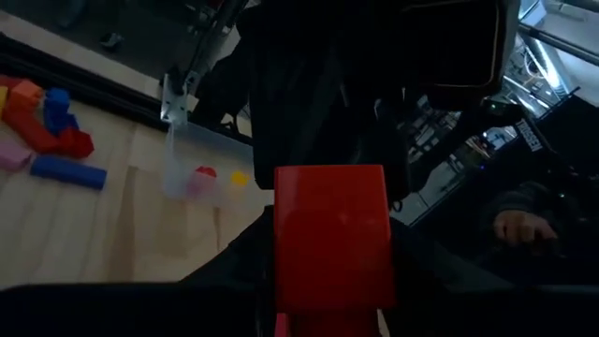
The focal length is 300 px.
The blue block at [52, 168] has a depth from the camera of 36.8 cm.
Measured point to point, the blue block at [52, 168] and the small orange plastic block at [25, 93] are 12.1 cm apart.
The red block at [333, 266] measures 3.1 cm across.
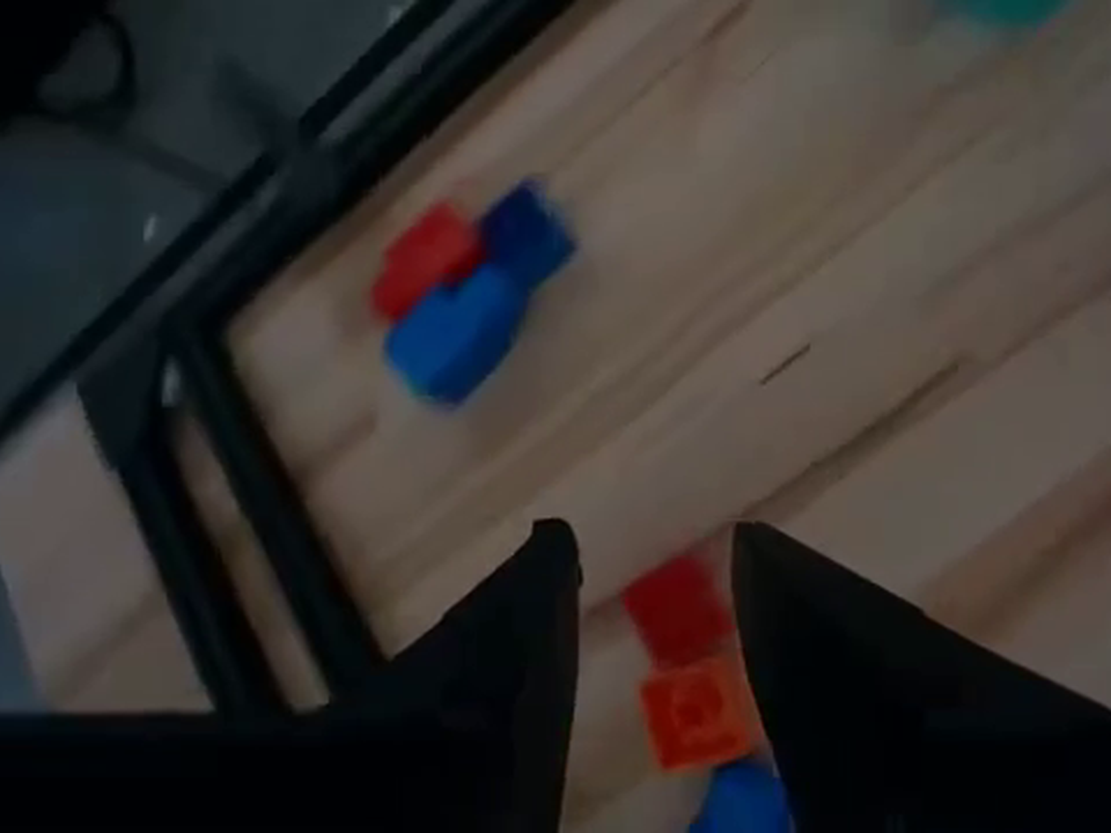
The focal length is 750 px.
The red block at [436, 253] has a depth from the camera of 31.1 cm.
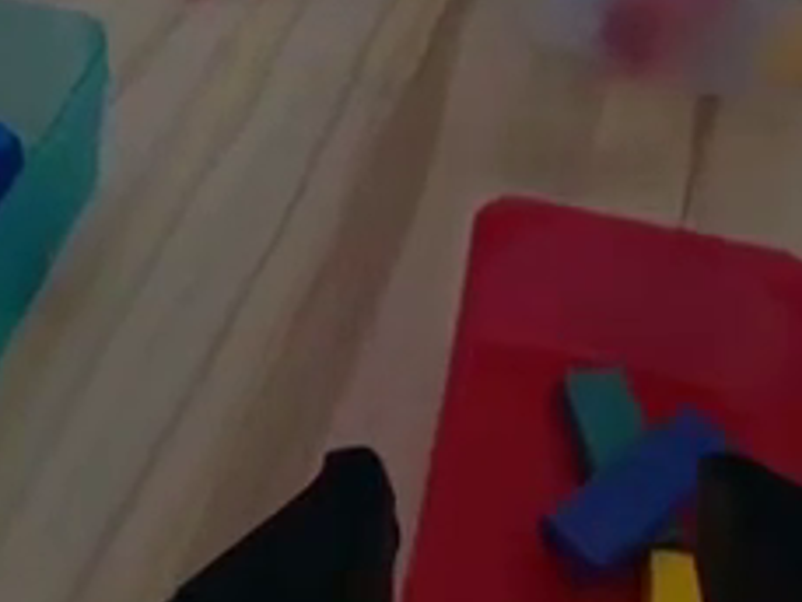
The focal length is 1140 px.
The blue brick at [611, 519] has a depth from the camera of 36.7 cm.
